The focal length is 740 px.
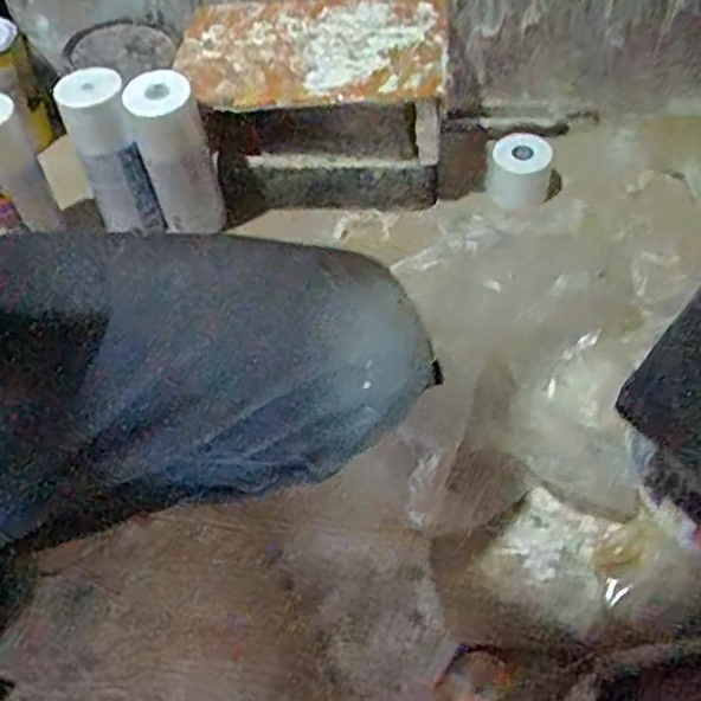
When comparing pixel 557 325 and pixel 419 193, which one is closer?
pixel 557 325

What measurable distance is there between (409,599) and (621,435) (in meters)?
0.20

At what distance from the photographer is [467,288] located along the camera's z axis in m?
0.61

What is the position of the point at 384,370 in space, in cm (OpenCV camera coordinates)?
(1.6, 0.9, 35.7)

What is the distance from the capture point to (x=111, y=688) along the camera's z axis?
501mm

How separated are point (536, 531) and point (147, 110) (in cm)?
49.3

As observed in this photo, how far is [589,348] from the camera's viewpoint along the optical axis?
0.66 meters

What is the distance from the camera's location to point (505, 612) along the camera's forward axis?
20.96 inches

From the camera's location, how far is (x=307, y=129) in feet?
2.40

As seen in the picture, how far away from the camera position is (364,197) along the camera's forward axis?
0.79 metres

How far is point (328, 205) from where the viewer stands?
0.80 metres

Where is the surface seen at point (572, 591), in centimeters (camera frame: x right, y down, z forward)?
(16.2, 17.5, 53.5)

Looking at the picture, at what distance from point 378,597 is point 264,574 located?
8.6 centimetres

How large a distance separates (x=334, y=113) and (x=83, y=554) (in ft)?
1.51

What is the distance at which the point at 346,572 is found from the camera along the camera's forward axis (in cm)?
54.7

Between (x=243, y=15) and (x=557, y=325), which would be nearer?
(x=557, y=325)

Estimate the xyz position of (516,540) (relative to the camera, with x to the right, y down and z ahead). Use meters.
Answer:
(0.126, 0.144, 0.557)

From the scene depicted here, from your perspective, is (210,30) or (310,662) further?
(210,30)

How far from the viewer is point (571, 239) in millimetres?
799

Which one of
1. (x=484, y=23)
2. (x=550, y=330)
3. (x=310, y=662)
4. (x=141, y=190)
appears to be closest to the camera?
(x=310, y=662)

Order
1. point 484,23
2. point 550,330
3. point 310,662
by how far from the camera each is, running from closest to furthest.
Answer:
point 310,662 < point 550,330 < point 484,23

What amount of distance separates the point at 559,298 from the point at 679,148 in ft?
1.32

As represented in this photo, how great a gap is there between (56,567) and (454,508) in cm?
29.9
